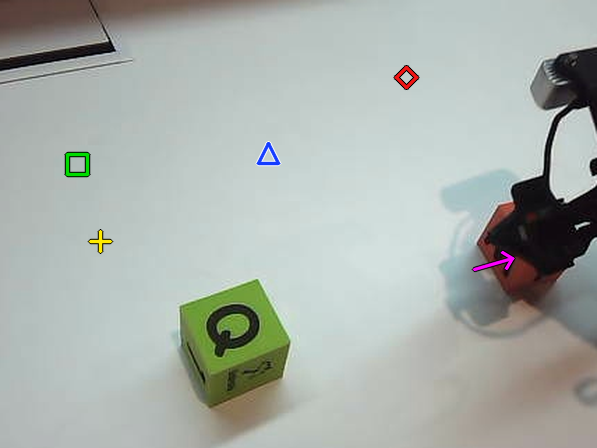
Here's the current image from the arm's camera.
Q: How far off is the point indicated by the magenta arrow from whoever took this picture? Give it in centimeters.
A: 46.4 cm.
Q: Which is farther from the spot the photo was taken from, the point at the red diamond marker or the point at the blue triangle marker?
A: The point at the red diamond marker.
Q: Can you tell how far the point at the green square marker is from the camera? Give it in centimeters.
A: 51.8 cm.
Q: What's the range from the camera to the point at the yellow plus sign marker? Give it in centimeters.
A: 47.7 cm.
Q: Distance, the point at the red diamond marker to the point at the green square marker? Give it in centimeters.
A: 32.2 cm.
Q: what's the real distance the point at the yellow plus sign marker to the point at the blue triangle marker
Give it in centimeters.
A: 15.7 cm.
